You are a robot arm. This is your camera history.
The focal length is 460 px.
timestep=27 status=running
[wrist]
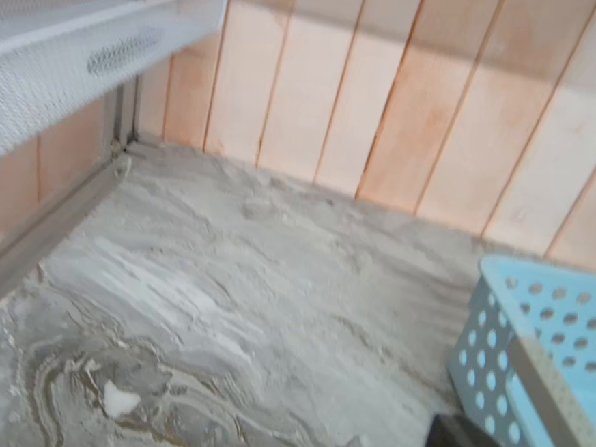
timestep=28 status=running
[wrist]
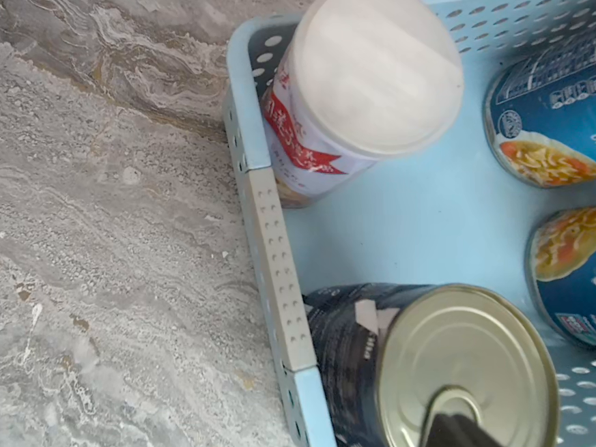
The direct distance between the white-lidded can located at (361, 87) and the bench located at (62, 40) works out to 7.4 inches.
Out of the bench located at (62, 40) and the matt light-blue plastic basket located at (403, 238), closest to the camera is the bench.
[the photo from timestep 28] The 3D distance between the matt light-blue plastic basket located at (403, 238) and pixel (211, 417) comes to 6.0 inches.
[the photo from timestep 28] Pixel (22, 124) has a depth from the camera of 9.2 inches.
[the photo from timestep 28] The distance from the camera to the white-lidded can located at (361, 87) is 6.6 inches.
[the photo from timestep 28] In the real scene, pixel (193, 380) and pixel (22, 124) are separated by 6.5 inches, point to point.
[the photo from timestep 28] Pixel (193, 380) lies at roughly 10.0 inches from the camera.
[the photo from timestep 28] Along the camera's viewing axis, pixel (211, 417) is 10.1 inches out.
